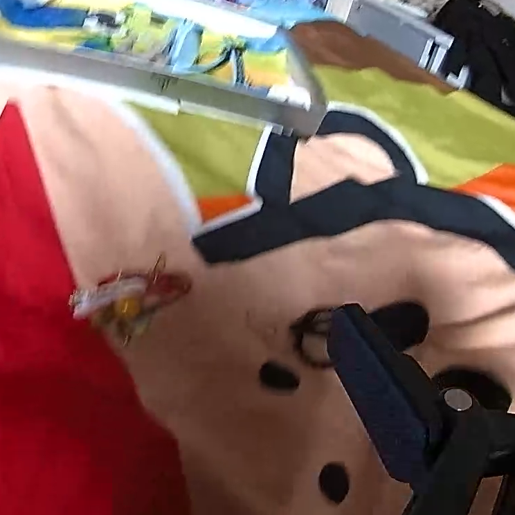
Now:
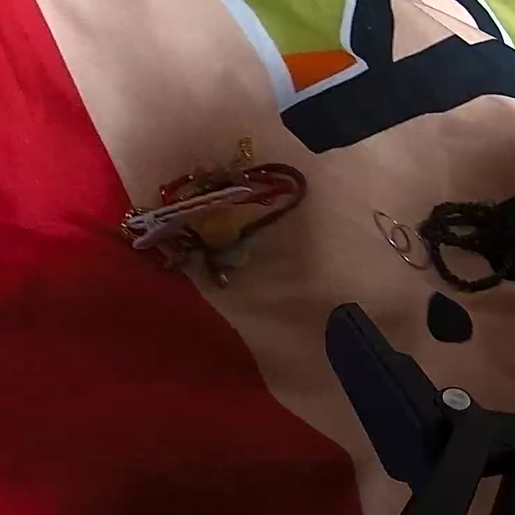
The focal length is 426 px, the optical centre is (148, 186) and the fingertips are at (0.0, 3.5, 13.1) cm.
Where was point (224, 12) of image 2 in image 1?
[158, 168]
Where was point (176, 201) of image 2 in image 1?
[106, 289]
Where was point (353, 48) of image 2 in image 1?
[256, 192]
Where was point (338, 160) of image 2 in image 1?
[227, 271]
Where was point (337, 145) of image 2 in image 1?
[228, 260]
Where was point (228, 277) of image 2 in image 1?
[129, 340]
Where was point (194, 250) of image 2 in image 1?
[112, 320]
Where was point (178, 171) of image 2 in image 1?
[111, 271]
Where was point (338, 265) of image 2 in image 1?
[212, 344]
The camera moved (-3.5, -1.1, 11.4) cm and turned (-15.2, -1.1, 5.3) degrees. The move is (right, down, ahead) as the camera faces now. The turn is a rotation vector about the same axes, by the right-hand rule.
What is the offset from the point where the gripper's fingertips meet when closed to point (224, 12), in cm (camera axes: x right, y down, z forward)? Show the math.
Match in image 1: (158, 168)
Lens distortion: too large to triangulate
Depth ~ 22.6 cm
Right of the camera ~ 4.4 cm
Down from the camera ~ -9.9 cm
From the fingertips = (right, down, depth) - fingertips = (4.4, -9.9, 22.6) - (0.0, 3.5, 13.1) = (4.4, -13.4, 9.5) cm
Between the fingers? no
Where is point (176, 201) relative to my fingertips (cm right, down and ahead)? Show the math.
Match in image 1: (106, 289)
Lens distortion: small
Without the rotation = (106, 289) rotated by (15.2, 1.1, -5.3) degrees = (120, 177)
Parallax in x = 120 - 176 = -56 px
Pixels from centre = 120 - 148 = -28 px
Depth = (focal length * move right - pixels from centre * move ahead) / parallax = (426 * (-3.5) - (-28) * 11.4) / (-56) = (-1491 - (-319.2)) / (-56) = -1171.8 / (-56) = 20.9 cm
Right of the camera = (x - centre x) * depth / focal length = (176 - 148) * 20.9 / 426 = 1.4 cm
Down from the camera = (y - centre y) * depth / focal length = (201 - 186) * 20.9 / 426 = 0.7 cm
From the fingertips = (right, down, depth) - fingertips = (1.4, 0.7, 20.9) - (0.0, 3.5, 13.1) = (1.4, -2.8, 7.8) cm
Between the fingers? no
